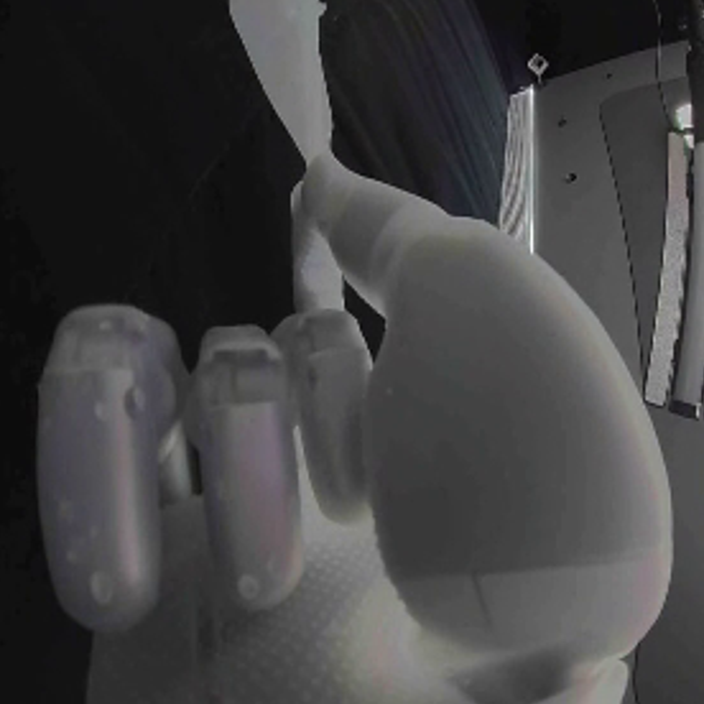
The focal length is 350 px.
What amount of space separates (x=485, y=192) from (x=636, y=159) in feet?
2.917

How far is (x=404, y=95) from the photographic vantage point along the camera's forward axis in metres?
1.091

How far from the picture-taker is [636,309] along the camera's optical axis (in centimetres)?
110.7

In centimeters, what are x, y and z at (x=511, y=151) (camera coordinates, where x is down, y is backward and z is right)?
(-103.1, -190.8, 103.6)

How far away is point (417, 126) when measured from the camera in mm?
1153

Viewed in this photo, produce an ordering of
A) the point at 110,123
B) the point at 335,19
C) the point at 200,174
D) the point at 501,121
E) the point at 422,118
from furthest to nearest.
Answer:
1. the point at 501,121
2. the point at 422,118
3. the point at 335,19
4. the point at 200,174
5. the point at 110,123

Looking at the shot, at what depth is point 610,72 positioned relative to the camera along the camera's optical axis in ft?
5.282

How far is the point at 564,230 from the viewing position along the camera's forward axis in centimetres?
146.2

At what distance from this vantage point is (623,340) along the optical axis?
3.633 ft

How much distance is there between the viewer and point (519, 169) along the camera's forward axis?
1.804 meters

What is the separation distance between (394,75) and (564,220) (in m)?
1.081

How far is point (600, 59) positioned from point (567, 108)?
0.552m

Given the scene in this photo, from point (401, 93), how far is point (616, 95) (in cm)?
168.8

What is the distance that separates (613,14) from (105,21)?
9.288ft

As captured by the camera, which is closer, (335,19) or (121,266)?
(121,266)

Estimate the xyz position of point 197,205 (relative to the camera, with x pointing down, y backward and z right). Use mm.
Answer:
(-207, -572, -288)

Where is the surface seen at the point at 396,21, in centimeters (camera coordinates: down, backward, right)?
(-101.4, -105.6, 15.6)

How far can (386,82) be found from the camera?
1010 millimetres

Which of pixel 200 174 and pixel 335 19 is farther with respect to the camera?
pixel 335 19

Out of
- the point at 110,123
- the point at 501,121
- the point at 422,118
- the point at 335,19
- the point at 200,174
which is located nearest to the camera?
the point at 110,123

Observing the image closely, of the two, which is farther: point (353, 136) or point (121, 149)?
point (353, 136)

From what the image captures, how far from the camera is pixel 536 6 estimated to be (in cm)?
162.4

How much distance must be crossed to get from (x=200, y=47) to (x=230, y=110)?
0.126 metres
